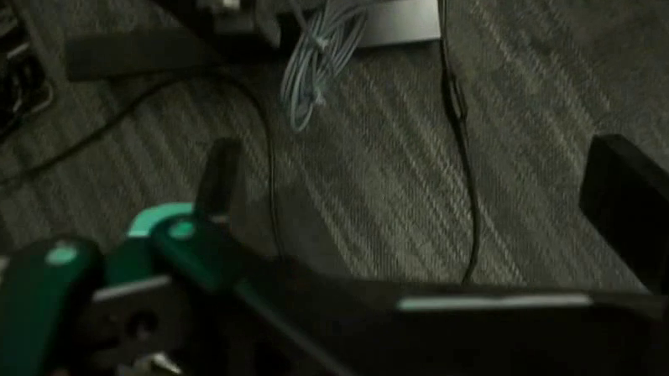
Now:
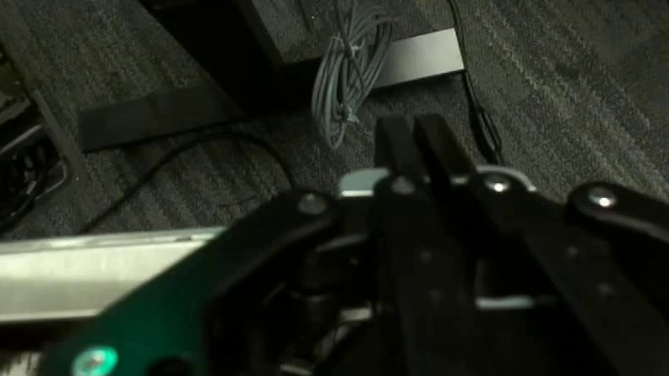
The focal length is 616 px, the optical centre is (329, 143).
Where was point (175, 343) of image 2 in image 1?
on the gripper
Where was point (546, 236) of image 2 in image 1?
on the gripper
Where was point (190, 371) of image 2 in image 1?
on the gripper
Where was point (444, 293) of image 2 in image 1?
on the gripper
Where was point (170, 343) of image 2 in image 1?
on the gripper
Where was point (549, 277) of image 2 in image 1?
on the gripper
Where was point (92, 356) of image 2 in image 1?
on the gripper
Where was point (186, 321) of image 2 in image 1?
on the gripper
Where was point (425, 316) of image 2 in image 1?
on the gripper
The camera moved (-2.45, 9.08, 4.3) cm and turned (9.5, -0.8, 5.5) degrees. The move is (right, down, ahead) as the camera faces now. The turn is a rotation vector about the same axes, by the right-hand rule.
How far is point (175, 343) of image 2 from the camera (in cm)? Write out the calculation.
Match in image 1: it moves with the camera, so can't triangulate
Depth ≈ 7.9 cm
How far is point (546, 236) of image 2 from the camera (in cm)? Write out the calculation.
Match in image 1: it moves with the camera, so can't triangulate
Depth ≈ 9.8 cm
